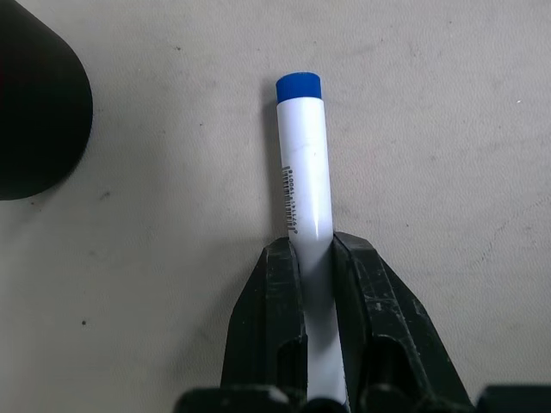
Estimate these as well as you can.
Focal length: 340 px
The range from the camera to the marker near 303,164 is 10 centimeters.
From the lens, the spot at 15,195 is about 11 centimeters away.
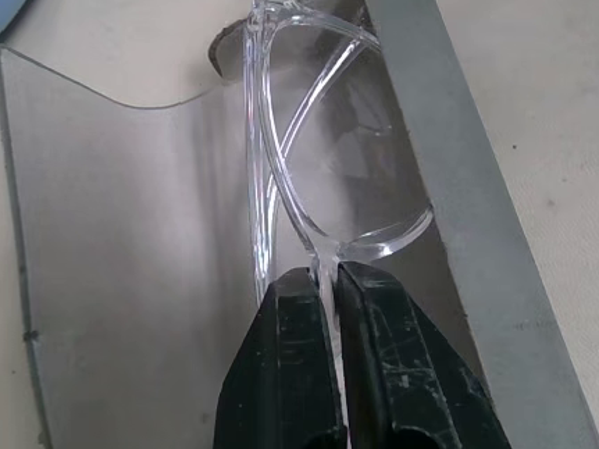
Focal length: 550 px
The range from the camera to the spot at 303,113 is 14 centimeters.
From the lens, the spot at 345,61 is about 14 centimeters away.
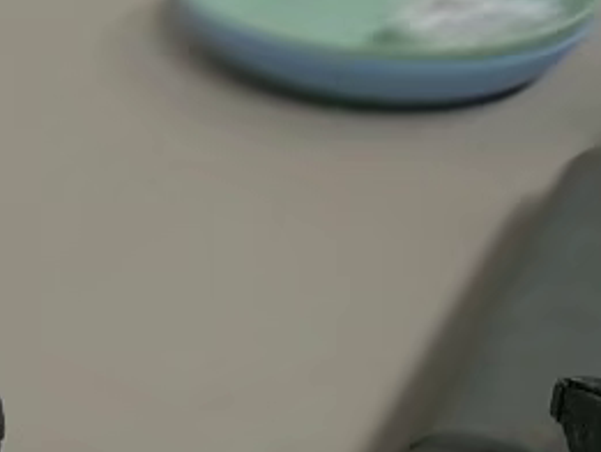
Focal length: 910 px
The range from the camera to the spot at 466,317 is 27 centimeters.
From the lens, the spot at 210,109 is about 37 centimeters away.
